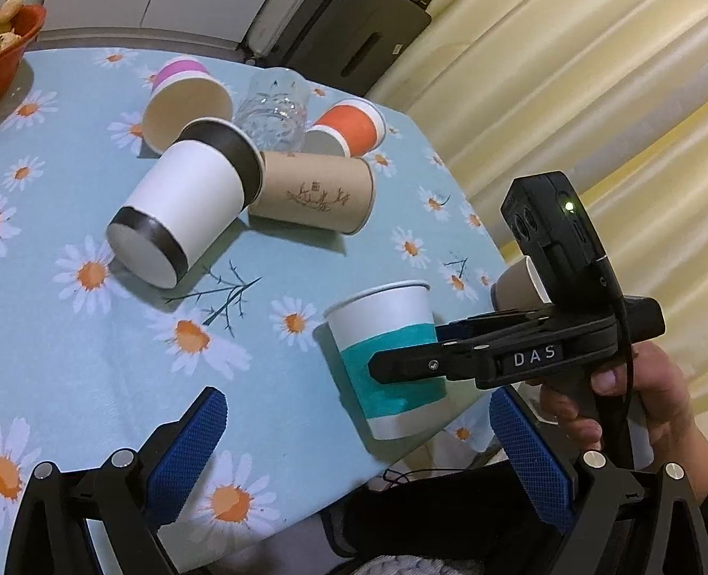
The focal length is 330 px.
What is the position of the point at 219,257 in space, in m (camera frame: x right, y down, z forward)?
(-0.094, -0.021, 0.217)

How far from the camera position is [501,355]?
0.444 feet

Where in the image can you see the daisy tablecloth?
(38, 326)

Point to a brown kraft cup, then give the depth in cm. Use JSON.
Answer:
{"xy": [314, 192], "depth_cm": 23.4}

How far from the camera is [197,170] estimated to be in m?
0.161

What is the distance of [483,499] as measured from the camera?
1.118 ft

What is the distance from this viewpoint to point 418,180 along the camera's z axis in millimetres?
468

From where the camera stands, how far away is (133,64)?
247 millimetres

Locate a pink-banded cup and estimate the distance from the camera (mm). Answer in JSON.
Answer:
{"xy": [185, 101], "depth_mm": 195}

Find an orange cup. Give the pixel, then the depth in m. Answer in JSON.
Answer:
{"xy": [351, 128], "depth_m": 0.303}

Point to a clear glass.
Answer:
(274, 112)

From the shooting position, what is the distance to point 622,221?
0.687 metres

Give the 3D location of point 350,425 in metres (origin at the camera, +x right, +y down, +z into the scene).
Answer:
(-0.003, 0.094, 0.211)

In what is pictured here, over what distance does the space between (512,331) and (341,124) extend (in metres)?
0.251

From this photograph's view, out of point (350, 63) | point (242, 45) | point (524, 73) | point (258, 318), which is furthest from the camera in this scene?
point (242, 45)

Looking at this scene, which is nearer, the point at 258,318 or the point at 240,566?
the point at 258,318

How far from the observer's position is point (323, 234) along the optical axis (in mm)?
289

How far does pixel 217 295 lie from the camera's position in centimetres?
20.3

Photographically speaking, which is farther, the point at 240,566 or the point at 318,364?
the point at 240,566

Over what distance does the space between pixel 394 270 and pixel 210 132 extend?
0.213 meters

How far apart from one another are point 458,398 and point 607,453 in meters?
0.154

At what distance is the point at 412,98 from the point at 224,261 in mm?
1188
